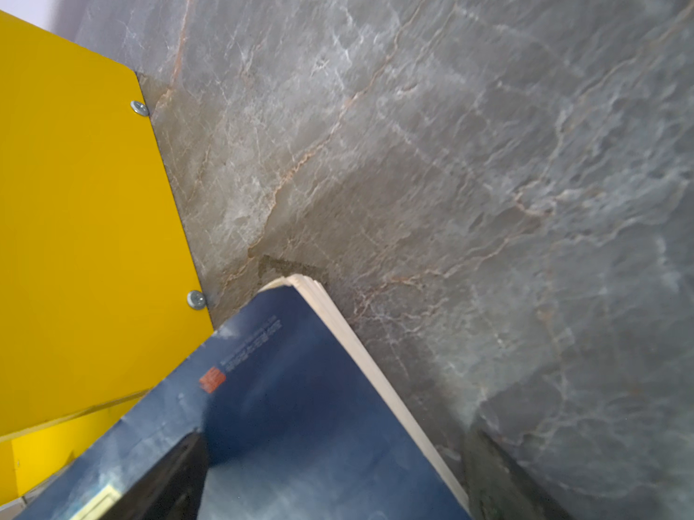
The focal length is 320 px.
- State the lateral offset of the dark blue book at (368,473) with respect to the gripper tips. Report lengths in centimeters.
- 1.1 centimeters right
